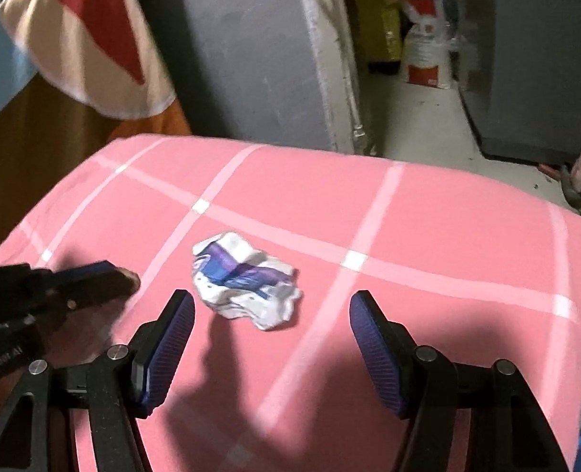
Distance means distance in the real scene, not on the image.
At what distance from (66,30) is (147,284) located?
0.341 m

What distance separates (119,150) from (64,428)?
27.6 cm

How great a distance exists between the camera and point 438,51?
0.965 metres

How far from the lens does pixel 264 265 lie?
0.439ft

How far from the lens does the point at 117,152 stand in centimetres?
25.2

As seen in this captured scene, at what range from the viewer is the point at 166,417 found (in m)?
0.108

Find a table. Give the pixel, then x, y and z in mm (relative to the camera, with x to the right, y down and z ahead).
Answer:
[486, 243], at (95, 5, 119)

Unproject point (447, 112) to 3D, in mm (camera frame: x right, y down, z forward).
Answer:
(633, -473, 969)

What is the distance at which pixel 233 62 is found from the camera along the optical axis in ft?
1.543

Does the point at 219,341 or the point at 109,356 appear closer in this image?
the point at 109,356

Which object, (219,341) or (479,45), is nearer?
(219,341)

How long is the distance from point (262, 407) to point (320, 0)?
48.8 cm

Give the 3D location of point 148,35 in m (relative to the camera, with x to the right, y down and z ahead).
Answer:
(-0.204, -0.293, 0.317)

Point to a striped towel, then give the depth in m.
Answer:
[90, 34], 0.242 m

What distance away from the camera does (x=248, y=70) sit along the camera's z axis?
47.7 centimetres

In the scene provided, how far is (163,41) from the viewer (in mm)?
455

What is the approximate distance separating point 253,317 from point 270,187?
8.7 centimetres

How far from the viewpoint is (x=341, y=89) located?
46.3 cm

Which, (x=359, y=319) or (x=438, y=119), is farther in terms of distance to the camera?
(x=438, y=119)
